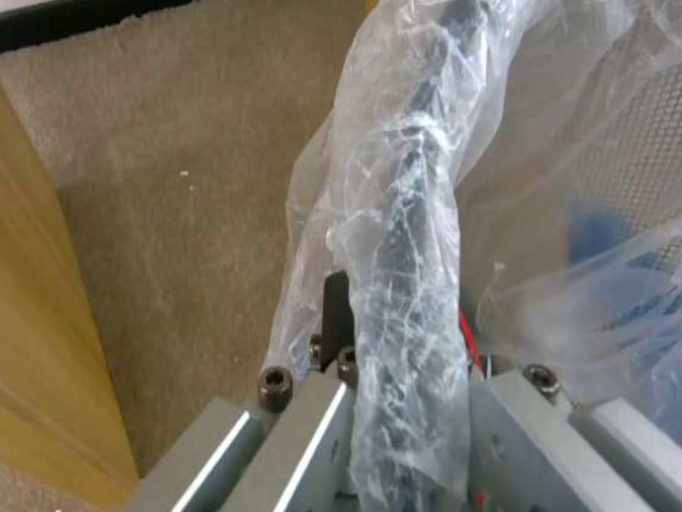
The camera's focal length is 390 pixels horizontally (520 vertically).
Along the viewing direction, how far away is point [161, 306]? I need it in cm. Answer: Estimated at 53.4 cm.
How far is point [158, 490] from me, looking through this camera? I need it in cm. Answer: Depth: 6.7 cm.
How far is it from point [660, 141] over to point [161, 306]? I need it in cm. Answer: Approximately 53.7 cm.
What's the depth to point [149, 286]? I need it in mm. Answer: About 543 mm from the camera.
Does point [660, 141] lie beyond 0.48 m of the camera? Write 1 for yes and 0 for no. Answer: 0
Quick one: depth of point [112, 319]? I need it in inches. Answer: 20.3 in, roughly.
